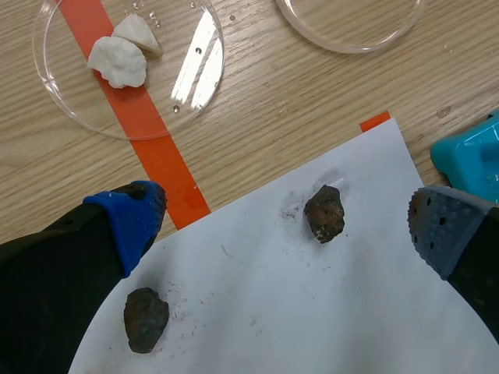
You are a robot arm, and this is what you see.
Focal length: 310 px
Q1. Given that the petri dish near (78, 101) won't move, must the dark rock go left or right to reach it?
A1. Left.

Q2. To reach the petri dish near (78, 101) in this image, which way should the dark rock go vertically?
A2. Up.

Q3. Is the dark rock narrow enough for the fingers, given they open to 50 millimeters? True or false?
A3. True.

